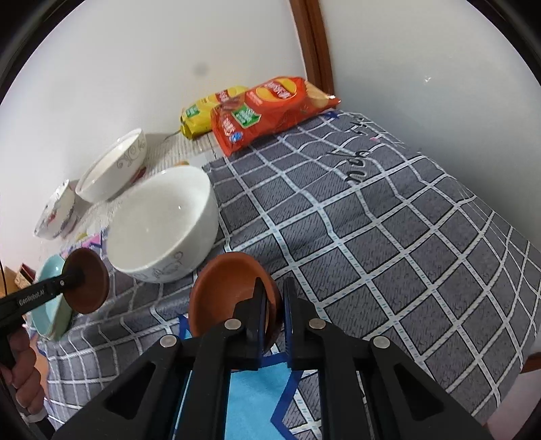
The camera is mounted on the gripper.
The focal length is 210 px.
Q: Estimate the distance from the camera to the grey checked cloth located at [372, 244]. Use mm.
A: 162 millimetres
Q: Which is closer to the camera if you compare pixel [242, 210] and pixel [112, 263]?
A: pixel [112, 263]
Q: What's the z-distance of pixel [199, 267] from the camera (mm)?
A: 181 millimetres
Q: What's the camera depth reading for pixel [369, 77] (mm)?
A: 321 millimetres
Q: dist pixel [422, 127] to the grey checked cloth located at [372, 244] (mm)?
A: 302 millimetres
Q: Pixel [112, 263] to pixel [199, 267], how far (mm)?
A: 82 millimetres
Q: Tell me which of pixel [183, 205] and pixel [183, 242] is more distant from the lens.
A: pixel [183, 205]
